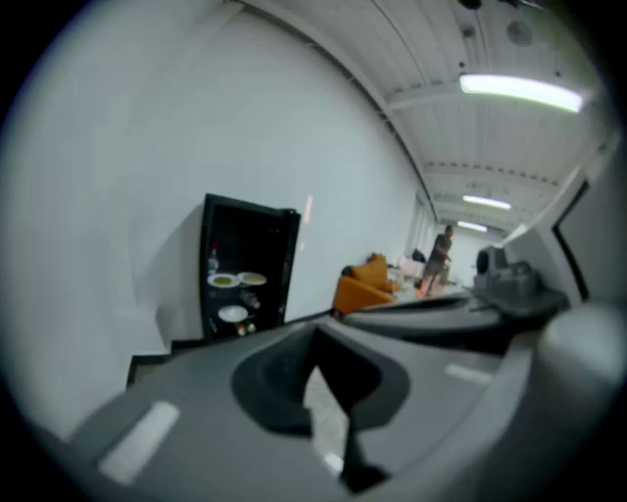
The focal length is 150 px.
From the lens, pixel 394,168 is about 200.1 cm away.
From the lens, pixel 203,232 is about 45.5 cm away.
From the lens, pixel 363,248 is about 186.1 cm away.
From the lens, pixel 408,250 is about 325.3 cm away.
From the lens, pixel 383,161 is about 175.6 cm away.
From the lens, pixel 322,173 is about 117.3 cm away.
